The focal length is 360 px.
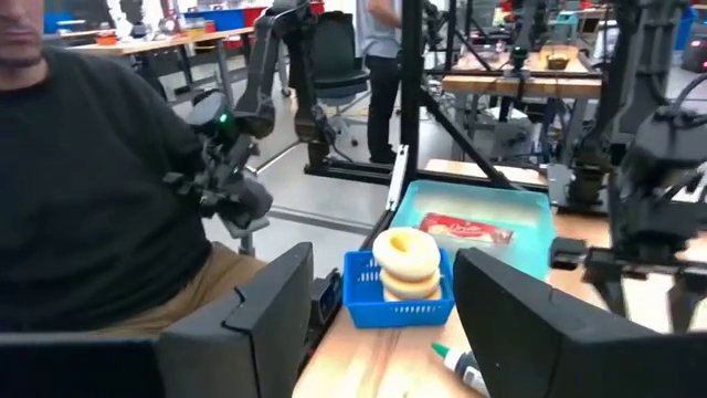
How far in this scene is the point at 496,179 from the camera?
0.763 metres

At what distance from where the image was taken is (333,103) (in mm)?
3397

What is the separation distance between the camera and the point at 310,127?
865 millimetres

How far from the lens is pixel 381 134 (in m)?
2.540

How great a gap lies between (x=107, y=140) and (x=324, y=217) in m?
1.789

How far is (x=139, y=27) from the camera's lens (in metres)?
3.105

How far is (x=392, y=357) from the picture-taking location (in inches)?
17.80

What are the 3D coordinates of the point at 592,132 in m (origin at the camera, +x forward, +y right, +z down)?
(0.643, 0.436, -0.119)

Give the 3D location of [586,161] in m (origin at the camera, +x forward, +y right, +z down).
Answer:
(0.681, 0.449, -0.069)

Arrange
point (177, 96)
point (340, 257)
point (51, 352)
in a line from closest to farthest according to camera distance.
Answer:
point (51, 352), point (340, 257), point (177, 96)

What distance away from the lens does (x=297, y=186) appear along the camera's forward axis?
2778mm

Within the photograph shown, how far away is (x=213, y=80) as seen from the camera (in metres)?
4.490

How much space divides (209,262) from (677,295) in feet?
2.677

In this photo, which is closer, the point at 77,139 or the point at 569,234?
the point at 77,139

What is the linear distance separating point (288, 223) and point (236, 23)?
9.286 feet

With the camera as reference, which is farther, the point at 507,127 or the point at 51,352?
the point at 507,127

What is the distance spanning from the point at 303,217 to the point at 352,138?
1415 mm

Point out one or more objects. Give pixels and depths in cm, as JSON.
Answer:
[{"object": "seated person", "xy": [90, 166], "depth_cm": 58.1}]
